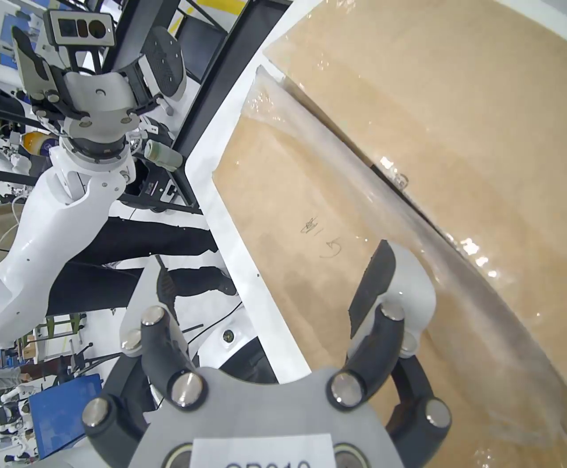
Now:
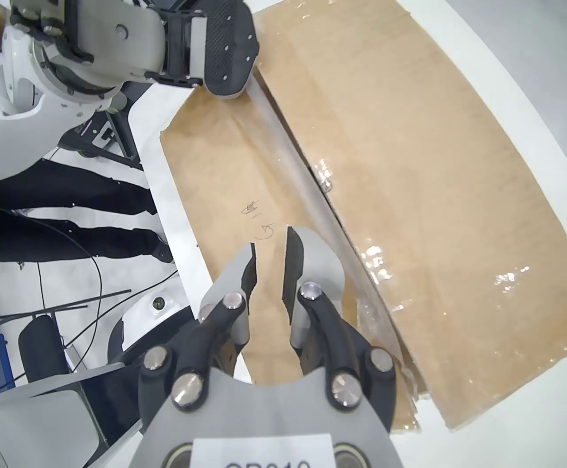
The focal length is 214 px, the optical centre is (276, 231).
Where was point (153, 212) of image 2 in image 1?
[215, 249]
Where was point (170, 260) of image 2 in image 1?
[234, 293]
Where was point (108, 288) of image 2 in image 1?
[184, 324]
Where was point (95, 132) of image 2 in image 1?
[161, 190]
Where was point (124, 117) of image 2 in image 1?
[182, 171]
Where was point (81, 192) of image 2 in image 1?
[155, 242]
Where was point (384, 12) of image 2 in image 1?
out of view
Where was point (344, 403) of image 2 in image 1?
on the gripper
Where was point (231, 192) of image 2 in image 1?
[287, 213]
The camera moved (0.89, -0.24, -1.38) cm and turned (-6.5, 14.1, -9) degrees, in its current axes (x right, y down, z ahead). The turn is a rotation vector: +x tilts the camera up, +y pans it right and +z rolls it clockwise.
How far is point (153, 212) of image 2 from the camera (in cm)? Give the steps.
In image 1: (215, 249)
Lens distortion: small
Without the rotation = (215, 249) rotated by (6.5, -14.1, 9) degrees = (152, 210)
Shift in y = 210 - 212 = -2 px, too small to triangulate
Depth ≈ 105.0 cm
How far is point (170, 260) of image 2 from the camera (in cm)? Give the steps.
In image 1: (234, 293)
Lens distortion: small
Without the rotation = (234, 293) rotated by (6.5, -14.1, 9) degrees = (169, 260)
Shift in x = 169 - 170 = -1 px, too small to triangulate
Depth ≈ 104.4 cm
